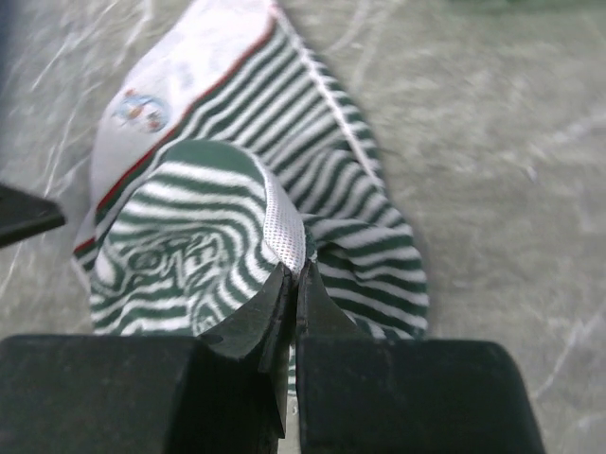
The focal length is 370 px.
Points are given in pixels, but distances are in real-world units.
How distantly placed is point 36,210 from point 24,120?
251 millimetres

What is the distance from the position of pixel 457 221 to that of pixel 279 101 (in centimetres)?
18.5

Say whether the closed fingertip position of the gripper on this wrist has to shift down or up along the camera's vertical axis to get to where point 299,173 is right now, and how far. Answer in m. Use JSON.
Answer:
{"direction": "up", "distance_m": 0.064}

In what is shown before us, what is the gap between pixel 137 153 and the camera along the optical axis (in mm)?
363

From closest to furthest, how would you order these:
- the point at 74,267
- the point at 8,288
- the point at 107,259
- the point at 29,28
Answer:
the point at 107,259 → the point at 74,267 → the point at 8,288 → the point at 29,28

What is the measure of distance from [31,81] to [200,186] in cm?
35.7

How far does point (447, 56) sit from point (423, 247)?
0.508 ft

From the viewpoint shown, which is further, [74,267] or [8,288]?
[8,288]

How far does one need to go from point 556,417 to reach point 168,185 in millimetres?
311

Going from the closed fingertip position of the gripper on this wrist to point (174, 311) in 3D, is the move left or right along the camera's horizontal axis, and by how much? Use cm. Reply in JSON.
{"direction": "left", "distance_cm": 10.4}

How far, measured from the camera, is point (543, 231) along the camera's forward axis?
26.5 centimetres

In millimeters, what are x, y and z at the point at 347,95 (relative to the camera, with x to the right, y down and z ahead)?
(32, -113, 320)

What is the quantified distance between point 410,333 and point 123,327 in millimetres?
239

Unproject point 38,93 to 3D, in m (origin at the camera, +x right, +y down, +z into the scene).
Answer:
(-0.324, -0.158, 0.438)

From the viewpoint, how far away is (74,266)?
38.5cm

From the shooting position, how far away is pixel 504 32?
0.936 ft

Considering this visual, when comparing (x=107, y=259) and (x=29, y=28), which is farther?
(x=29, y=28)

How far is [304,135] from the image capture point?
1.074 feet

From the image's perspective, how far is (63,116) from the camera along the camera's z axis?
421mm

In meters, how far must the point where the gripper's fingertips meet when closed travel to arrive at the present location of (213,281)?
0.148

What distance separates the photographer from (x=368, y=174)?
30.5 cm

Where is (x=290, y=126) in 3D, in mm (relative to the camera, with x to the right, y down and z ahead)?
(-18, -89, 331)

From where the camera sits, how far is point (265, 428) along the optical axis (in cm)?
7.0

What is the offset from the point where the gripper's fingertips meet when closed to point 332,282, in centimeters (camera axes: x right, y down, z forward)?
(2.2, 2.3, 12.9)

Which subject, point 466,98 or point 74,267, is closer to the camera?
point 466,98

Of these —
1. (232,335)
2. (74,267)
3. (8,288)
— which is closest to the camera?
(232,335)

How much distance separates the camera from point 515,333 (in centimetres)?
26.5
